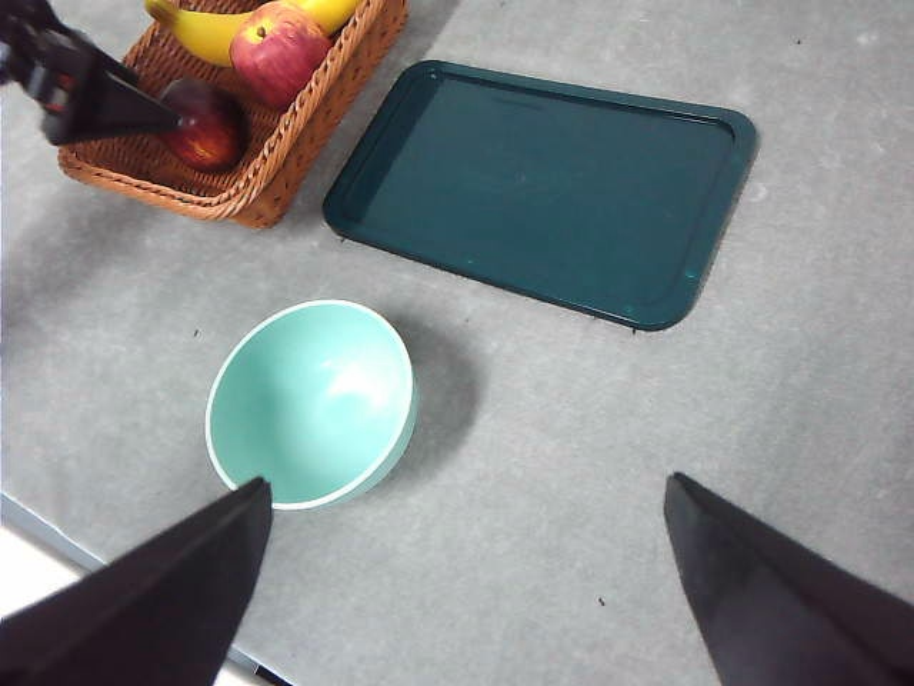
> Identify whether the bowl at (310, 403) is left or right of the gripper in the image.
left
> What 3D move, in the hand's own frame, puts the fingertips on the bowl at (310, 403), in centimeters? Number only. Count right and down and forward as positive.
[-9.9, 11.0, 25.7]
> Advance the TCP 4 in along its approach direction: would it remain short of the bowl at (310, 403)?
yes
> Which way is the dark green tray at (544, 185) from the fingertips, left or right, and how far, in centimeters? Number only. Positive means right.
5.2
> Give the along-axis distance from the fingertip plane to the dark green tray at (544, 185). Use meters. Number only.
0.340
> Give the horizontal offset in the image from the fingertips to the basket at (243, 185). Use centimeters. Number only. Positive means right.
-14.5
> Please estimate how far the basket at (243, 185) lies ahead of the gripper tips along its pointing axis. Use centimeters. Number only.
32.2
